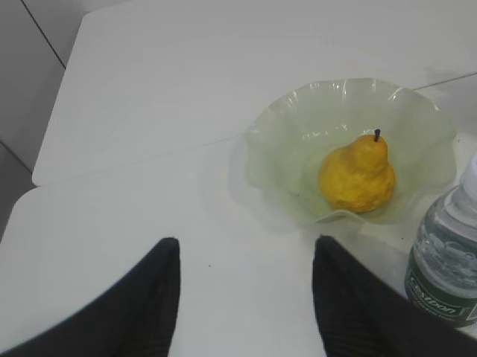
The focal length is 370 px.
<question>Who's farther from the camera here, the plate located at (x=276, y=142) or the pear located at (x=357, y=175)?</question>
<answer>the plate</answer>
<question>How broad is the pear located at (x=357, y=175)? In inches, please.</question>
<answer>3 inches</answer>
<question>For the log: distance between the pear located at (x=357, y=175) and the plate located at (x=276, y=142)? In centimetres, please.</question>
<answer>13 centimetres</answer>
